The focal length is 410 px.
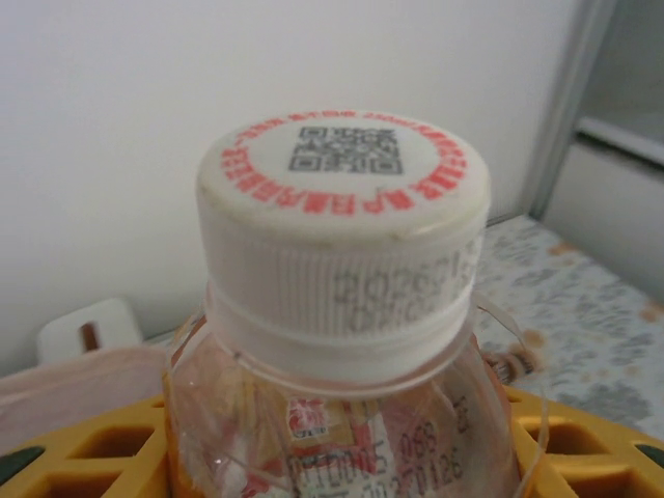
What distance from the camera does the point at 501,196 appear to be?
0.964 m

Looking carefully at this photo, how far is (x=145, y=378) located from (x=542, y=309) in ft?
2.155

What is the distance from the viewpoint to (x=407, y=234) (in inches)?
2.37

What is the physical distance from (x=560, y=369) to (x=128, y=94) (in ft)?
2.394

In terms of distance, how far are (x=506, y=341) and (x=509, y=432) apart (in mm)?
671

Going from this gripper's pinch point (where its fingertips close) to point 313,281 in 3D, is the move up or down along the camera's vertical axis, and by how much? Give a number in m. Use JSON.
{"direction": "up", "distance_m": 0.030}

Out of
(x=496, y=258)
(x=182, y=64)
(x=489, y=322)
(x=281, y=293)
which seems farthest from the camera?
(x=496, y=258)

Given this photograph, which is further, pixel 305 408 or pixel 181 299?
pixel 181 299

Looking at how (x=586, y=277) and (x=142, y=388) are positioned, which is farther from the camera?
(x=586, y=277)

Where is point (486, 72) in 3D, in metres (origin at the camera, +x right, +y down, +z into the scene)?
(0.291, -0.325, 0.745)

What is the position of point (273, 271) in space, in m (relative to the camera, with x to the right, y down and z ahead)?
(-0.008, 0.003, 0.062)

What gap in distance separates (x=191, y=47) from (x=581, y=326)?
0.739 metres

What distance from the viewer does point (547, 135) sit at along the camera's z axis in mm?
890

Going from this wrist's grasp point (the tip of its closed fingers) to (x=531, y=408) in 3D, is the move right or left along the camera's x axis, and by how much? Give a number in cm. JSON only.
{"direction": "right", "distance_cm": 3.6}

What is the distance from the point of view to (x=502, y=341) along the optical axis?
0.671 meters

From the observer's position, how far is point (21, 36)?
0.438 m

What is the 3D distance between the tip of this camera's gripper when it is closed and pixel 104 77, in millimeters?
539

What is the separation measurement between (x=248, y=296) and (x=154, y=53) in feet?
1.765

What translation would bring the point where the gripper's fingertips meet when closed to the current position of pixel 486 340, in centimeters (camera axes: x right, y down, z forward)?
(26.1, 11.7, 58.0)

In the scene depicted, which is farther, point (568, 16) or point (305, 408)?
point (568, 16)

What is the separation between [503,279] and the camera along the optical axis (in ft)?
2.565

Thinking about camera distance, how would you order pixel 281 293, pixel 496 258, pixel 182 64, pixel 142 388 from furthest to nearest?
pixel 496 258 > pixel 182 64 > pixel 142 388 > pixel 281 293

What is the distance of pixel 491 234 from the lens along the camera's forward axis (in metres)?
0.890

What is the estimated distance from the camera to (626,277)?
81.3 centimetres

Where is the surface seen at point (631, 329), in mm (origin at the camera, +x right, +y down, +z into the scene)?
(512, 135, 681)

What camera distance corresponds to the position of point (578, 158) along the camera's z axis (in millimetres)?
913

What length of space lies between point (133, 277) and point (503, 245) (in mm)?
720
